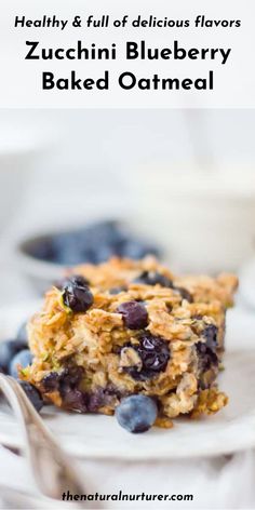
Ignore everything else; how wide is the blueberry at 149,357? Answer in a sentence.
The blueberry at 149,357 measures 0.015 metres across.
